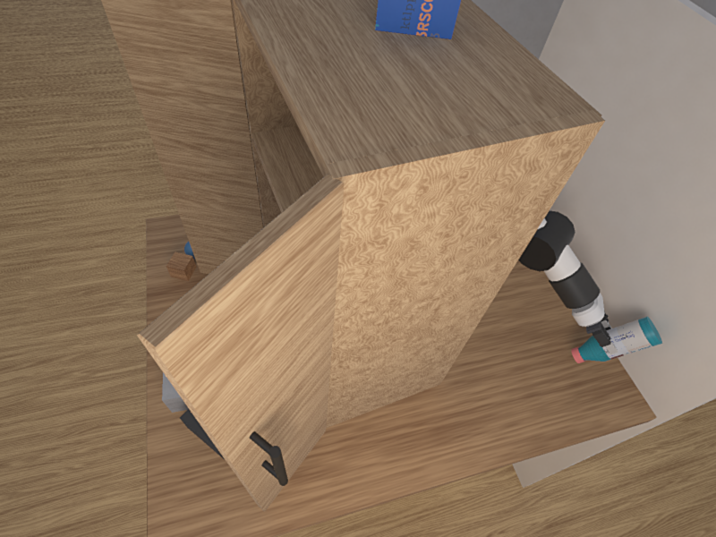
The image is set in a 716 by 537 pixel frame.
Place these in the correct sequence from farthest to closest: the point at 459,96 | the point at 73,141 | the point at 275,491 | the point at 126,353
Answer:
the point at 73,141, the point at 126,353, the point at 275,491, the point at 459,96

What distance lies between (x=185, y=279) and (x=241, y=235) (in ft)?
0.664

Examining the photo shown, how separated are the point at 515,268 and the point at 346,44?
0.754m

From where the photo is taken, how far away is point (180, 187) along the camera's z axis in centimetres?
73.4

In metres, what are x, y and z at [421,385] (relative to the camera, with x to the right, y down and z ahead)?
(0.116, 0.212, 0.791)

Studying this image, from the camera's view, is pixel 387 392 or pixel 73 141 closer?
pixel 387 392

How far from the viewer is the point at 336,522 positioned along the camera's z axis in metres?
1.278

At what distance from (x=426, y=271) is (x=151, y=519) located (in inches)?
23.14

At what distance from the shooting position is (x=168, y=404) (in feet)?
2.406

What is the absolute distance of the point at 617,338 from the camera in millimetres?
794

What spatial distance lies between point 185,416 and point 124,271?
122.4 cm

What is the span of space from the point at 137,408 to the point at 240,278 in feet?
4.653

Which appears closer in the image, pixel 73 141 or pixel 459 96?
pixel 459 96

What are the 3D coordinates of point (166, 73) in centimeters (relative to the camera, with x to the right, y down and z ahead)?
(-24.8, -25.3, 56.5)

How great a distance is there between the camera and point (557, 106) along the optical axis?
369mm

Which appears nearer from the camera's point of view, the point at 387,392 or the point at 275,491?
the point at 275,491

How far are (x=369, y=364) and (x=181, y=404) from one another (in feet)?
1.188

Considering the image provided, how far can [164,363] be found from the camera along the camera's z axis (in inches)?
8.97

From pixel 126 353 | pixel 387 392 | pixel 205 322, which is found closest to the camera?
pixel 205 322

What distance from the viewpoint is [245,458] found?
1.451 ft

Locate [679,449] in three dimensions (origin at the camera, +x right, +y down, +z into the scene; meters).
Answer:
(1.098, 0.618, 1.486)

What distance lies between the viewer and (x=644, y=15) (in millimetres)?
718

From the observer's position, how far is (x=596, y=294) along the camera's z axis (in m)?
0.778
